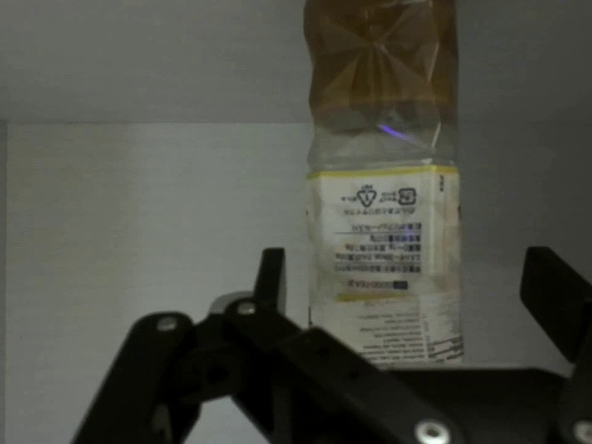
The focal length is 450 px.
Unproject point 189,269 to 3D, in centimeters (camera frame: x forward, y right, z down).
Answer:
(41.2, -9.5, 4.2)

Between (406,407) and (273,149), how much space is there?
352mm

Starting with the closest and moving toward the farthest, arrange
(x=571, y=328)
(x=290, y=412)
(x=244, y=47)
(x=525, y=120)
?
1. (x=290, y=412)
2. (x=571, y=328)
3. (x=244, y=47)
4. (x=525, y=120)

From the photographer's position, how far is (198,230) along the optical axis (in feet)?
1.349

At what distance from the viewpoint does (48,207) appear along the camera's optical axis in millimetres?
410

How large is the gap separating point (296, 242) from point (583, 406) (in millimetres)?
341

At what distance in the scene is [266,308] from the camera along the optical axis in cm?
11.8

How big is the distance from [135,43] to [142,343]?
7.80 inches

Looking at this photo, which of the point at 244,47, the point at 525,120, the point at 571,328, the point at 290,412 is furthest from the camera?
the point at 525,120

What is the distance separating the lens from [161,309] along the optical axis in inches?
16.21

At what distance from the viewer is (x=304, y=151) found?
0.409m

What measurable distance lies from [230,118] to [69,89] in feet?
0.407

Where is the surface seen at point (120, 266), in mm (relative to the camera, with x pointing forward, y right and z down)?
(412, -155, 39)

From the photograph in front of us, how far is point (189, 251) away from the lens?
41.1 cm

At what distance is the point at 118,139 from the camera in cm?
40.9

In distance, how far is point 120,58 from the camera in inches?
10.56

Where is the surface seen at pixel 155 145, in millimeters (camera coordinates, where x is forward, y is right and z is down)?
(410, -124, -68)

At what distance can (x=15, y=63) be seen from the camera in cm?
27.7

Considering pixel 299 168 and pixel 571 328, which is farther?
pixel 299 168

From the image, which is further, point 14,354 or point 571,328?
point 14,354

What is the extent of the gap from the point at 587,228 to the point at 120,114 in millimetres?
441

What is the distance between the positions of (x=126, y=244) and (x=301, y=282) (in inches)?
6.28

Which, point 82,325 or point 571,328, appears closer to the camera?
point 571,328
